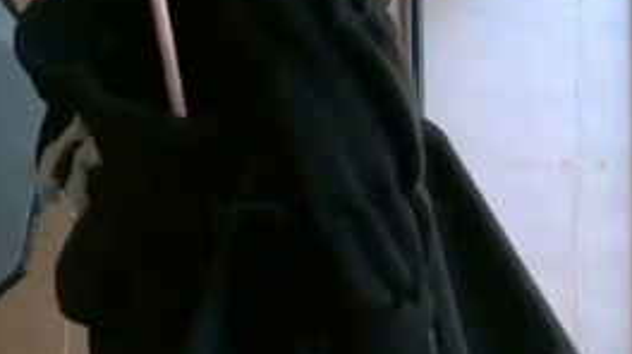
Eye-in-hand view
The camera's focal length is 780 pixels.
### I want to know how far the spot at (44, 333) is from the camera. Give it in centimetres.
I'd estimate 110.3 cm.

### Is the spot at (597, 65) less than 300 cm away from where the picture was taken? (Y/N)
Y.

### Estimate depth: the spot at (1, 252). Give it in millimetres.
The depth is 892 mm.

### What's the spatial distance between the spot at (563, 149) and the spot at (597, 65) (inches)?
6.2 in

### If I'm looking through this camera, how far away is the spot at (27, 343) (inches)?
The depth is 43.2 in.

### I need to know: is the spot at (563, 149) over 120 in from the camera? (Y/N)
N.

